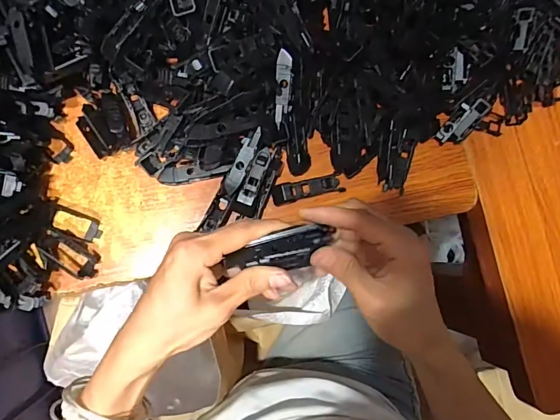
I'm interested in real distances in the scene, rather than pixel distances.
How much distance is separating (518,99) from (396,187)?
0.152m

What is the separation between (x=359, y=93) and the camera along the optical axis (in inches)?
13.86

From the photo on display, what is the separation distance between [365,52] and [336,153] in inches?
3.68

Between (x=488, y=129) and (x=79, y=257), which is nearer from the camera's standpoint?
(x=79, y=257)

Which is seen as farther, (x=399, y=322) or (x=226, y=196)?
(x=226, y=196)

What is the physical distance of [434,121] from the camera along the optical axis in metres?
0.383

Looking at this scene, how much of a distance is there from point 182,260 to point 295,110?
18.2 centimetres

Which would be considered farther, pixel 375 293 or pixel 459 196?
pixel 459 196

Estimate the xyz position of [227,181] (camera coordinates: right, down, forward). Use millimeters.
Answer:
(-46, -25, 359)

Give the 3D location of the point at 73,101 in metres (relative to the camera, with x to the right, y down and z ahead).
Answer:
(-0.190, -0.100, 0.375)

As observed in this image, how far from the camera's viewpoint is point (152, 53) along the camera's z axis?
0.340m

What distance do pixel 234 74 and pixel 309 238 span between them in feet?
0.499

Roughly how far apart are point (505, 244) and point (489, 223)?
24 millimetres

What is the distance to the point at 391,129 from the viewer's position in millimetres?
363

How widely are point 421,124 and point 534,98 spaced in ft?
0.418

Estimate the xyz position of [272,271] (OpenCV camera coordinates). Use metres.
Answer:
(-0.005, 0.041, 0.269)

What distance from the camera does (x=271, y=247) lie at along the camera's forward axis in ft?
0.905

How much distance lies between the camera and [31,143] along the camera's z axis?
0.337 meters

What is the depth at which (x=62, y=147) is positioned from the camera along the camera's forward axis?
368mm

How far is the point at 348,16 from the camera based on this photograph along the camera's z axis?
37.0 centimetres

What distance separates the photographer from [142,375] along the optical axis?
268 millimetres

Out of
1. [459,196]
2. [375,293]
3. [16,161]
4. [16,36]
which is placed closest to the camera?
[375,293]

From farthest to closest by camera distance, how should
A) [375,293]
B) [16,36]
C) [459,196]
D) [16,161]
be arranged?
[459,196]
[16,161]
[16,36]
[375,293]
